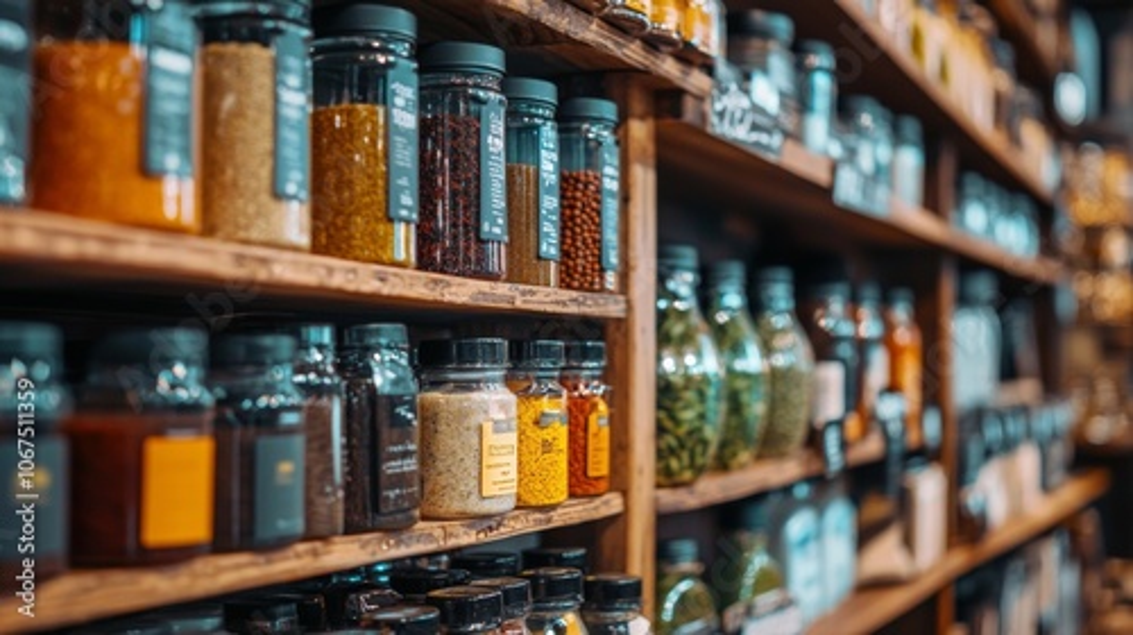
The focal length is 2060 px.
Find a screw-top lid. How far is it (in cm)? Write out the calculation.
Pixel: (463, 352)
Edge pixels: (418, 354), (506, 352)
Apparent span = √((506 - 418)² + (354 - 352)²) = 88 px
Real span ≈ 5.2 cm
Depth = focal length × real span / apparent span = 2060 × 5.2 / 88 = 121.7 cm
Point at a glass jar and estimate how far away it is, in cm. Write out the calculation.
Pixel: (463, 162)
Edge pixels: (461, 44), (465, 275)
Apparent span = √((465 - 461)² + (275 - 44)²) = 231 px
Real span ≈ 13.7 cm
Depth = focal length × real span / apparent span = 2060 × 13.7 / 231 = 122.2 cm
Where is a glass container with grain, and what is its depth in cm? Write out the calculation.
Pixel: (467, 429)
Edge pixels: (463, 341), (470, 515)
Apparent span = √((470 - 463)² + (515 - 341)²) = 174 px
Real span ≈ 10.3 cm
Depth = focal length × real span / apparent span = 2060 × 10.3 / 174 = 121.9 cm
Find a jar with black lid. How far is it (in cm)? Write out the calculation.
Pixel: (143, 452)
Edge pixels: (132, 563), (152, 329)
Apparent span = √((152 - 132)² + (563 - 329)²) = 235 px
Real span ≈ 11.2 cm
Depth = focal length × real span / apparent span = 2060 × 11.2 / 235 = 98.2 cm
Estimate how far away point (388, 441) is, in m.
1.14
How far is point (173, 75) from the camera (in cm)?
99.4
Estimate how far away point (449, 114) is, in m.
1.23
